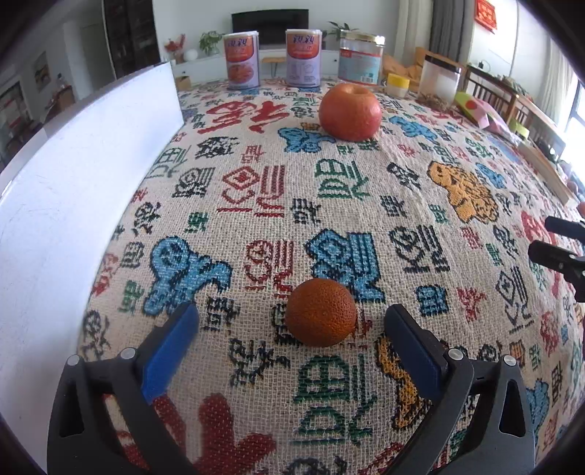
1. Compare the depth of the point at (381, 318) and the point at (201, 388); which is closer to the camera? Answer in a sentence.
The point at (201, 388) sits closer.
2. Is the point at (470, 141) nearer the camera than the point at (317, 415) is?
no
3. What depth does the camera see the point at (134, 288) at? Tell me briefly.
Around 12.0 cm.
4. How far off is the point at (393, 219) from whoever took this picture? Answer in a sentence.
That's 15.4 cm.
5. i need the depth for the point at (155, 349)
Answer in a sentence.
The camera is 6.6 cm from the point at (155, 349).
6. Based on this photo, what's the distance between the point at (393, 219) and the point at (317, 415)? Answer in a sentence.
I get 13.7 cm.
7. Estimate the real-world distance between the point at (381, 318) and the point at (155, 349). Tell me briefly.
Estimated: 10.9 cm.
